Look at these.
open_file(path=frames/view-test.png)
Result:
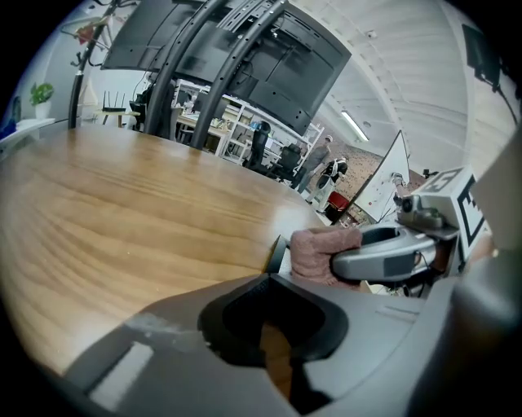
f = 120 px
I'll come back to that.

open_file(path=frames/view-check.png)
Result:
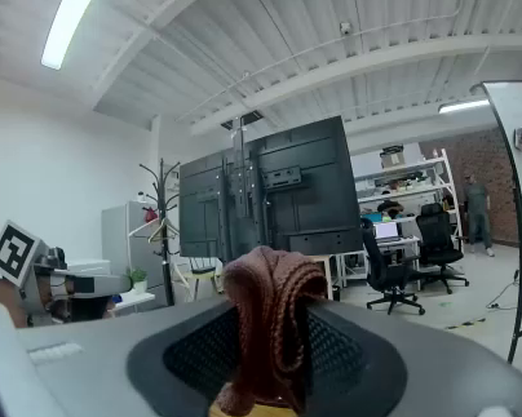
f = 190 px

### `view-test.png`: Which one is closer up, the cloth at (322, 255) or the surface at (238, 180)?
The cloth at (322, 255).

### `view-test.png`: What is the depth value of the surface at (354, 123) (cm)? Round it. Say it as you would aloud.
Two hundred sixteen centimetres.

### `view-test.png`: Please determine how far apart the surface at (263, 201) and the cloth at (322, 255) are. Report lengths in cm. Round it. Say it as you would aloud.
Twenty centimetres.

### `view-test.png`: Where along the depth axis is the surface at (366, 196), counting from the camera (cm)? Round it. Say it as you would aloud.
One hundred two centimetres.

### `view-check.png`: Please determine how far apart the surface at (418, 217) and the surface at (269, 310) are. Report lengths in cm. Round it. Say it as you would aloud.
Three hundred twenty-eight centimetres.

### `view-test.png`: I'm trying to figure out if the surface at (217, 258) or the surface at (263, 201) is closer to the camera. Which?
The surface at (217, 258).

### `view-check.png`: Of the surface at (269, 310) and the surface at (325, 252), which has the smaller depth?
The surface at (269, 310).

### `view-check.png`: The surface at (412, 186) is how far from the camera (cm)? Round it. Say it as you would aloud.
Two hundred fifty-six centimetres.

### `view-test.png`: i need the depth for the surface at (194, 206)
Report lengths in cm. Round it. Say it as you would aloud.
Sixteen centimetres.

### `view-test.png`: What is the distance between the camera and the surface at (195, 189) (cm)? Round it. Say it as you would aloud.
Twenty centimetres.

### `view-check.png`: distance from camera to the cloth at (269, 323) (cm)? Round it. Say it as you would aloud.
Ten centimetres.

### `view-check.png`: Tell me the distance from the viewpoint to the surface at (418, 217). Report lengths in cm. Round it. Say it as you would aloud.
Two hundred forty-one centimetres.

